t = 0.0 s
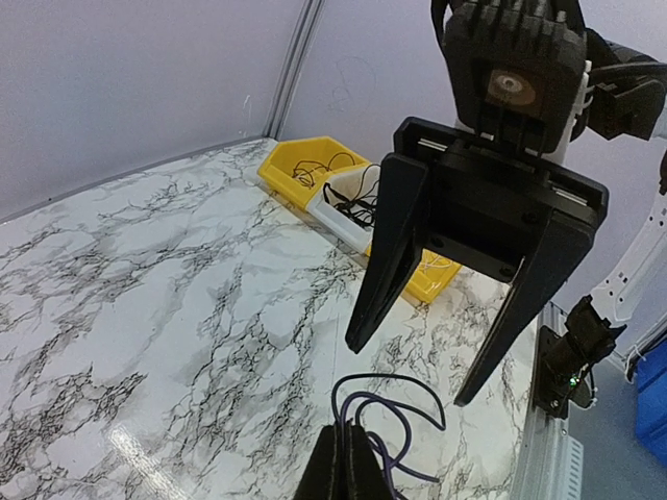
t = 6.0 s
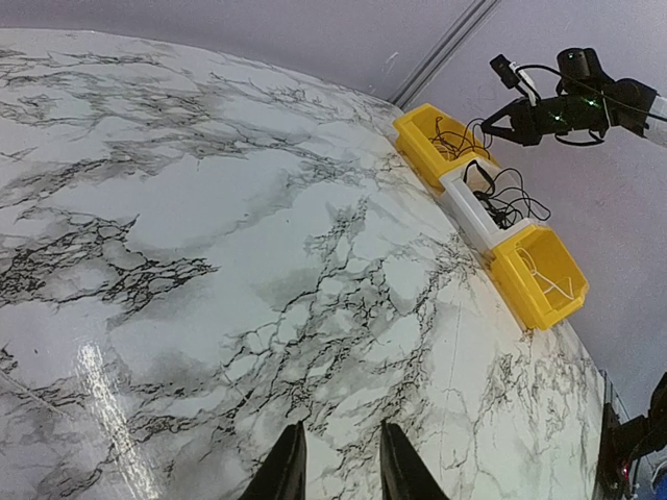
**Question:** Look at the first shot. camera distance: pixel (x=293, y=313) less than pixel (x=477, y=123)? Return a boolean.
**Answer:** False

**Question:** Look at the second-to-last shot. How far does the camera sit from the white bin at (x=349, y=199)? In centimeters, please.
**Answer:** I'd say 60.1 cm.

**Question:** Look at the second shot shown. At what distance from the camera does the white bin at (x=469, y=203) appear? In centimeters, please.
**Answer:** Somewhere near 43.1 cm.

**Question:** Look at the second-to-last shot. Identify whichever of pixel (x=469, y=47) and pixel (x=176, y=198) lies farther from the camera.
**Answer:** That's pixel (x=176, y=198).

